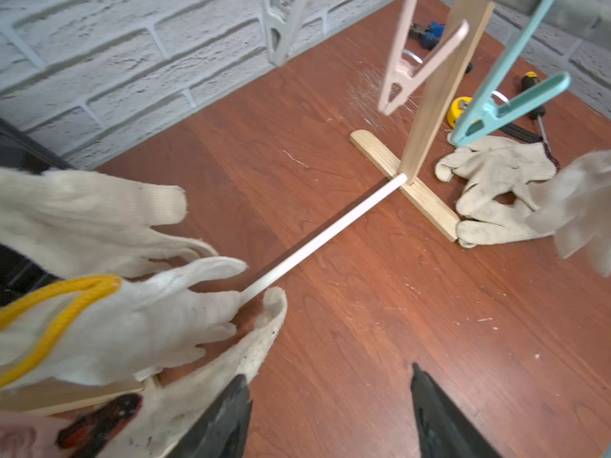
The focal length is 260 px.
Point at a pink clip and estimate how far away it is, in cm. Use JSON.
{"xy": [404, 75], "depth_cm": 15.5}
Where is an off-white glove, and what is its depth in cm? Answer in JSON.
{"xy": [498, 164], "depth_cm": 39.9}
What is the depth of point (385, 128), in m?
0.444
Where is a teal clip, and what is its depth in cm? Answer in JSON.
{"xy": [485, 116], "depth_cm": 14.9}
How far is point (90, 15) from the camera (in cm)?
32.1
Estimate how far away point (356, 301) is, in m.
0.343
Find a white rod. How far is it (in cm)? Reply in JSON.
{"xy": [266, 280], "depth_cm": 33.0}
